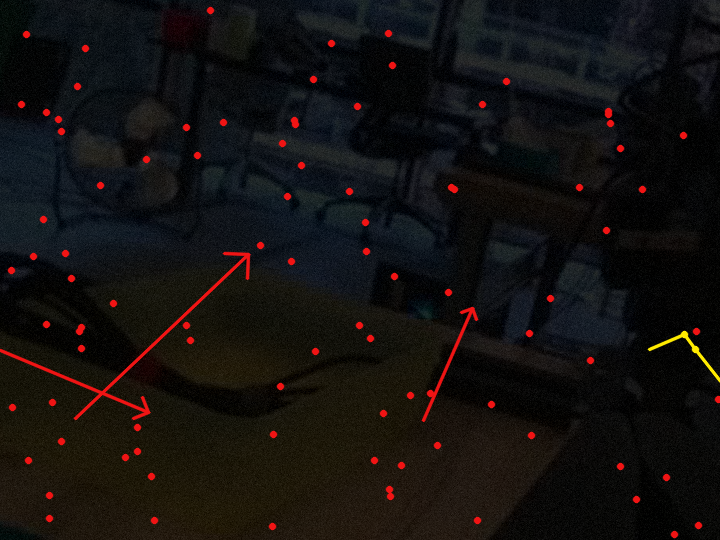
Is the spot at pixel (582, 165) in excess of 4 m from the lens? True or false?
false
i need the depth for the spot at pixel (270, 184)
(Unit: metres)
~5.30 m
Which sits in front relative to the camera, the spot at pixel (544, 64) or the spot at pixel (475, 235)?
the spot at pixel (475, 235)
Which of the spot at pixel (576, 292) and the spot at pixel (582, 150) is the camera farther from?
the spot at pixel (576, 292)
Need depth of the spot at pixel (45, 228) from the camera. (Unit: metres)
~4.41 m
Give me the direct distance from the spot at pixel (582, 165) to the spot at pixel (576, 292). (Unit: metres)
~1.03 m
